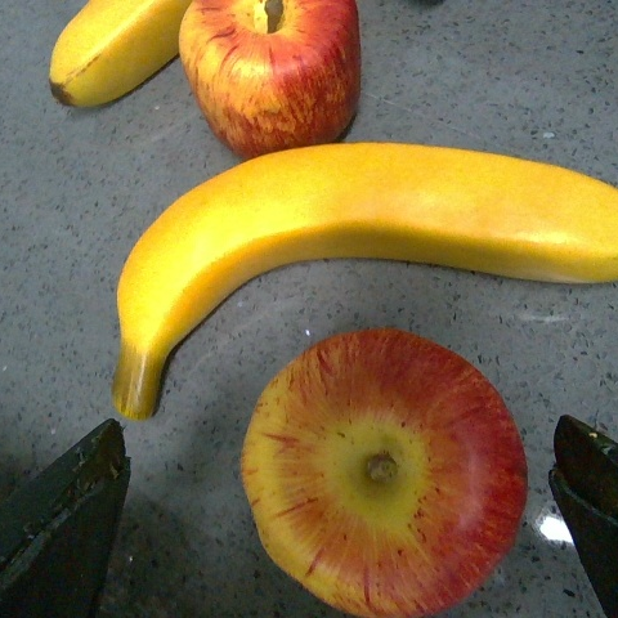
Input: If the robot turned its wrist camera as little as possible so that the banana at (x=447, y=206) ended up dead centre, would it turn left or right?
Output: Right
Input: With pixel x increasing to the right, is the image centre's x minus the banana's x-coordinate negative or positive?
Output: Negative
